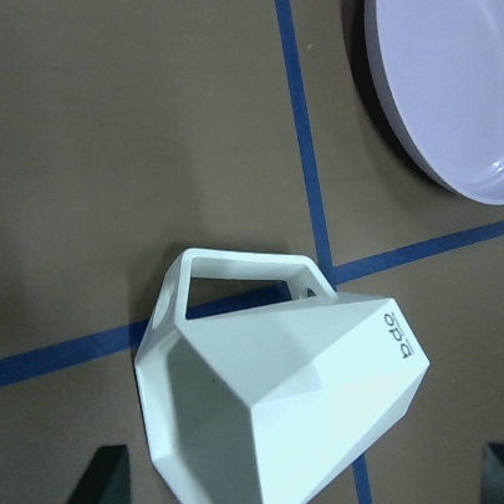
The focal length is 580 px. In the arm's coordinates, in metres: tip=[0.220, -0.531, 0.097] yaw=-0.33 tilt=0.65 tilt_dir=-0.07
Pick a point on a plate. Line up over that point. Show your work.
Plate: at (466, 34)
Going straight down, the gripper lands at: (239, 426)
Gap right in the image ≈ 0.224 m
Gap up in the image ≈ 0.208 m
Image right, in the arm's axes = (cos(yaw), sin(yaw)) = (cos(-0.33), sin(-0.33)) = (0.946, -0.324)
Image up, in the arm's axes = (-sin(yaw), cos(yaw)) = (0.324, 0.946)
Move = gap right × image right + gap up × image up = 0.224 × (0.946, -0.324) + 0.208 × (0.324, 0.946) = (0.279, 0.124) m
Target = tip + move = (0.220, -0.531) + (0.279, 0.124) = (0.499, -0.407) m
Distance to move = √(0.279² + 0.124²) = 0.305 m
Lined up already (within 0.02 m)? 0.305 ≥ 0.02, so no
